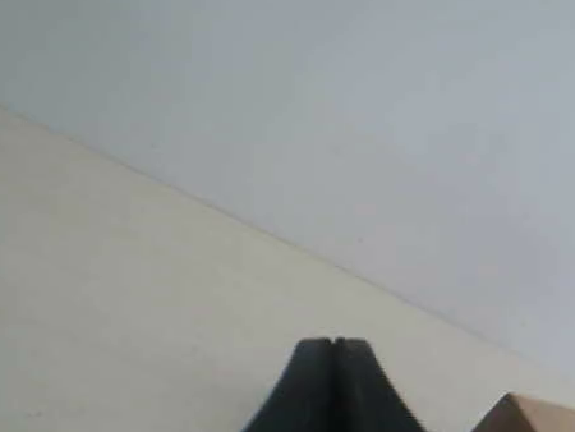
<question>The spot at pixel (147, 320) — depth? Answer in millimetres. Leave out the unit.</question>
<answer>484</answer>
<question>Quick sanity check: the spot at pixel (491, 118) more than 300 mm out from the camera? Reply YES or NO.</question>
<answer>YES</answer>
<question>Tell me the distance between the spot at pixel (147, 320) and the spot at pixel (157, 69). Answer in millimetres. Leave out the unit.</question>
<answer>273</answer>
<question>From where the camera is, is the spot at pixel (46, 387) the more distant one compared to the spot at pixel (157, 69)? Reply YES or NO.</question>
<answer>NO</answer>
